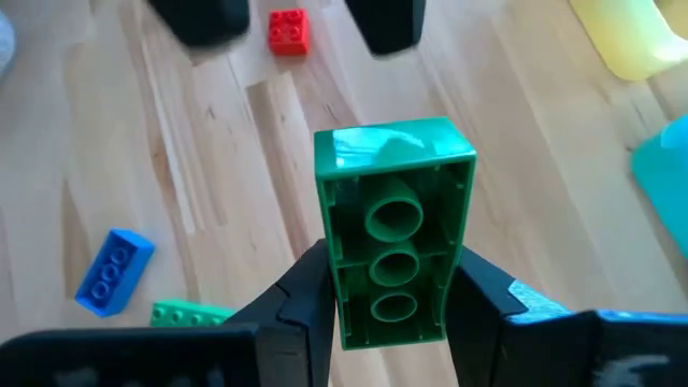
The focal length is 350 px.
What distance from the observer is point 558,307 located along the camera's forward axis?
2.53 inches

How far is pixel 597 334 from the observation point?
1.62 inches

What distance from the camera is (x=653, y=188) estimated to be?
25.2cm

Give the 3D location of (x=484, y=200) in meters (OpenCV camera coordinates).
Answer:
(0.106, 0.005, 0.278)

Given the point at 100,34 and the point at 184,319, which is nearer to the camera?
the point at 184,319

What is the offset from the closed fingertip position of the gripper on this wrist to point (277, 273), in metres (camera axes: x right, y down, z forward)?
(-0.072, 0.048, 0.182)

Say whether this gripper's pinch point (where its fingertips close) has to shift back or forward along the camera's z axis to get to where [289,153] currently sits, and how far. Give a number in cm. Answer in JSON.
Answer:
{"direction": "forward", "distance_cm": 19.5}

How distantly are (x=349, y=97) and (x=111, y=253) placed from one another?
244 mm

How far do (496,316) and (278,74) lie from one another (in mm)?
300

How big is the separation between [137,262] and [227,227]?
0.079 m

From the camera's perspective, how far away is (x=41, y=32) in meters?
0.360

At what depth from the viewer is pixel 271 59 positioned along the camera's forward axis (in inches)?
12.60

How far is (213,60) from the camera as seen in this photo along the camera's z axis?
32.8cm

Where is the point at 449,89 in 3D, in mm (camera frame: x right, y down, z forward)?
(83, -89, 294)

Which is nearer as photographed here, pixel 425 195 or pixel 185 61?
pixel 425 195

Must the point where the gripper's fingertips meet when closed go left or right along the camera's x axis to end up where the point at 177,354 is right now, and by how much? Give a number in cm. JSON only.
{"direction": "left", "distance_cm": 2.9}

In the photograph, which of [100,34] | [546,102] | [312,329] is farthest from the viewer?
[100,34]

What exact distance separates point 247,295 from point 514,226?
0.223m

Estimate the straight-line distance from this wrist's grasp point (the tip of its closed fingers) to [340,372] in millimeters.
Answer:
205

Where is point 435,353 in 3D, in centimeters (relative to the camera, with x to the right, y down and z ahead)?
(6.5, 12.2, 26.7)

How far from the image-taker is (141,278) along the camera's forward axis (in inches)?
12.02

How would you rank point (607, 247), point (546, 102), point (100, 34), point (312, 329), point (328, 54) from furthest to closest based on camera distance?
point (100, 34) > point (328, 54) > point (546, 102) > point (607, 247) > point (312, 329)

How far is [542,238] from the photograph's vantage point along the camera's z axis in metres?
0.268

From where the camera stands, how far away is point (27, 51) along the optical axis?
0.359 meters

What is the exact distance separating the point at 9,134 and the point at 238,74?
24.6cm

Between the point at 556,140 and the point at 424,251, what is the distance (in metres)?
0.248

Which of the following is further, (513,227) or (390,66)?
(390,66)
